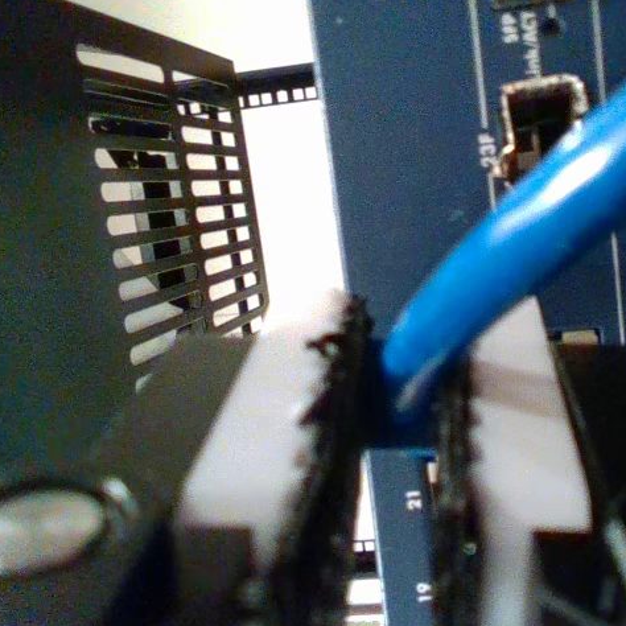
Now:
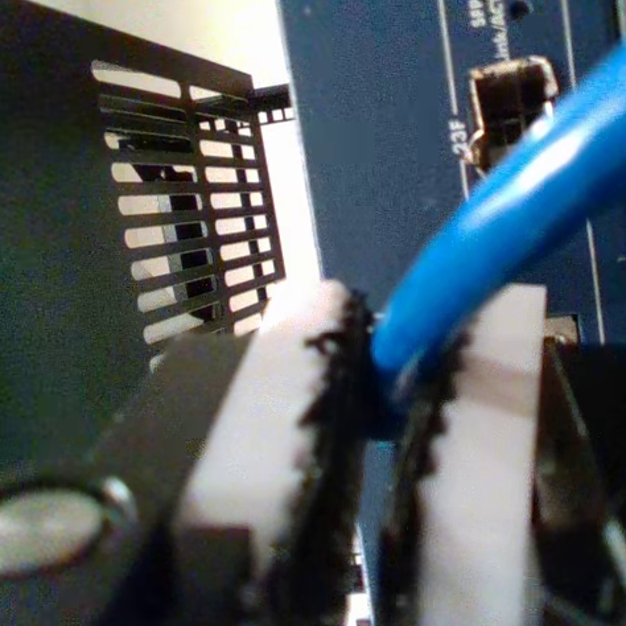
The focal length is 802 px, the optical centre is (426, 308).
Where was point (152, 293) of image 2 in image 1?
[132, 282]
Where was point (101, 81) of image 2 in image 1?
[85, 64]
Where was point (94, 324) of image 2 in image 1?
[75, 313]
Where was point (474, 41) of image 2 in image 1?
[506, 57]
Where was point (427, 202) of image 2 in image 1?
[453, 212]
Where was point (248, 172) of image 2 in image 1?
[228, 159]
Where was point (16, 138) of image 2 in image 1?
[0, 122]
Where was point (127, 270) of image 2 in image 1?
[110, 258]
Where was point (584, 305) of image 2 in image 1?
[606, 319]
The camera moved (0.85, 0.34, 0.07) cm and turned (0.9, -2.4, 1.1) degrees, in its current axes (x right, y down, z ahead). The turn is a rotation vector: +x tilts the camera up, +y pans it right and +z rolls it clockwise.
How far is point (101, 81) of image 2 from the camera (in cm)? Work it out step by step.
Same point in image 1: (85, 64)
Lens distortion: small
Without the rotation = (85, 64) rotated by (-0.9, 2.4, -1.1) degrees = (121, 88)
Disparity in x = 121 - 101 = 20 px
Pixels from centre = 121 - 426 = -305 px
Depth = (focal length × move right - pixels from centre × move ahead) / disparity = (802 × 0.85 - (-305) × 0.07) / 20 = (681.7 - (-21.35)) / 20 = 703.05 / 20 = 35.2 cm
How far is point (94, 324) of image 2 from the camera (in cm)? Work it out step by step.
Same point in image 1: (75, 313)
Lens distortion: small
Without the rotation = (75, 313) rotated by (-0.9, 2.4, -1.1) degrees = (115, 332)
Disparity in x = 115 - 94 = 21 px
Pixels from centre = 115 - 426 = -311 px
Depth = (focal length × move right - pixels from centre × move ahead) / disparity = (802 × 0.85 - (-311) × 0.07) / 21 = (681.7 - (-21.77)) / 21 = 703.47 / 21 = 33.5 cm
